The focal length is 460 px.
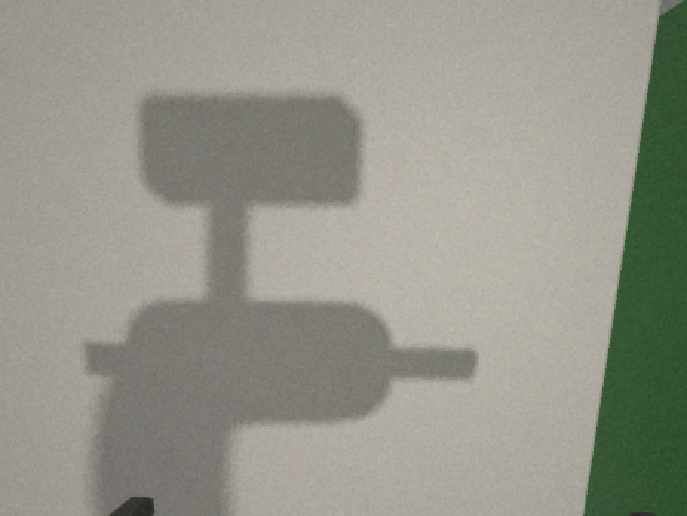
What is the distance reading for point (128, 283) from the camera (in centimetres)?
20.3

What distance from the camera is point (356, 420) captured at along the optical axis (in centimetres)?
20.3

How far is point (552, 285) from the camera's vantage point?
0.19 meters

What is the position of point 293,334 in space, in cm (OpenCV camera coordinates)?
(-2.1, 3.4, 20.0)

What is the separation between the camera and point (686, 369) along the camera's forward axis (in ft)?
1.98

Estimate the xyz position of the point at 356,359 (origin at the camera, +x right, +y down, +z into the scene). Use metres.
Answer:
(0.006, 0.045, 0.199)

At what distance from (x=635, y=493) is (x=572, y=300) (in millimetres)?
748

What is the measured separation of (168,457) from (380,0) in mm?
215

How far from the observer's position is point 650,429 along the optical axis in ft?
2.22

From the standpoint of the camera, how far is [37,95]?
0.640 ft

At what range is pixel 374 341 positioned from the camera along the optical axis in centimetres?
19.7

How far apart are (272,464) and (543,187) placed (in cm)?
17.1

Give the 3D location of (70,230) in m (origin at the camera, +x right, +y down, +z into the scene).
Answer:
(-0.112, -0.011, 0.202)

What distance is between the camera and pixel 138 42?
18.8 cm

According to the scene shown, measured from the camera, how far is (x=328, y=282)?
0.20 metres
